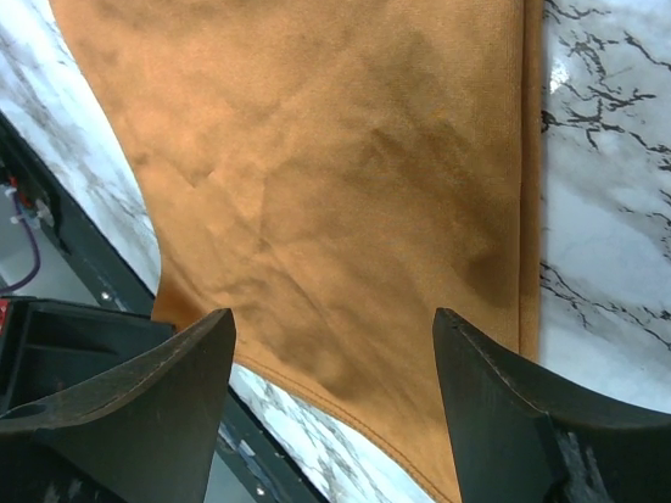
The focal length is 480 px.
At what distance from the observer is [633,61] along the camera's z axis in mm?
104

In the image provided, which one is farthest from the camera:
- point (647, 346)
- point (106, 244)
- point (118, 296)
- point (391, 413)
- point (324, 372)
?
point (118, 296)

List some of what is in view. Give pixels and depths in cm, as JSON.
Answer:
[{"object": "cloth", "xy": [324, 169], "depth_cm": 18.6}]

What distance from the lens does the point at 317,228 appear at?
0.673 ft

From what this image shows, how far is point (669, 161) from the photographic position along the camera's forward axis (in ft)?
0.355

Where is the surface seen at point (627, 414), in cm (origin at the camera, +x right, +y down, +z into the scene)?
(4.1, 2.3, 6.5)

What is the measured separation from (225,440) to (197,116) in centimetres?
31.3

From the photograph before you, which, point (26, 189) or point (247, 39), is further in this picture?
point (26, 189)

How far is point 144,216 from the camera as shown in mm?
335

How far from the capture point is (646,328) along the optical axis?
0.129 meters

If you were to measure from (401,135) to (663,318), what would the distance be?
0.091 metres

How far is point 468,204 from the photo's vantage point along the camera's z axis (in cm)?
14.5

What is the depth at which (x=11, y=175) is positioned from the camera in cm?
48.8

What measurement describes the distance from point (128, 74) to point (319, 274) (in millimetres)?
143

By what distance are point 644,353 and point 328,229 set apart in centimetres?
12.0

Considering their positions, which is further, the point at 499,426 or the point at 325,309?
the point at 325,309

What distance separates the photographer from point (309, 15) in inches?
6.11

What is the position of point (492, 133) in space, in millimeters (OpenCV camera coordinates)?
(43, -32, 128)
